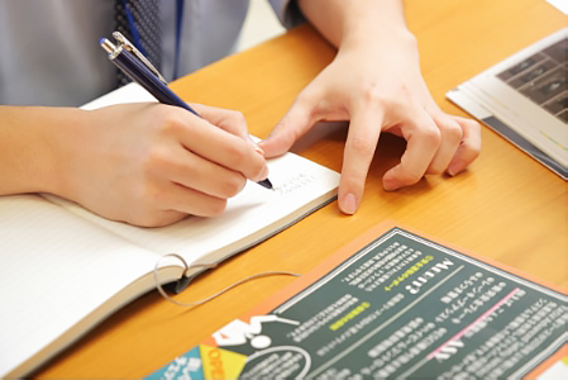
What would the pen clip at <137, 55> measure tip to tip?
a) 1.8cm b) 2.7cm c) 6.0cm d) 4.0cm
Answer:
d
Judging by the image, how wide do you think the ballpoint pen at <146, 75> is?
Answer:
1.2cm
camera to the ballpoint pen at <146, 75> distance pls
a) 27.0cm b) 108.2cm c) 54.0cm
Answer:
c
